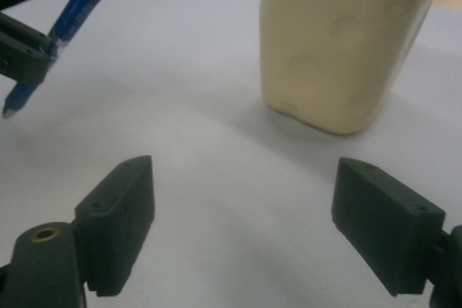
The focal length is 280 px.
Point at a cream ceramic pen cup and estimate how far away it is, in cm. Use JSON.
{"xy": [336, 42], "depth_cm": 14.6}
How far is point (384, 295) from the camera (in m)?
0.134
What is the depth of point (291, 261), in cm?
14.8
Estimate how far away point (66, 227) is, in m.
0.065
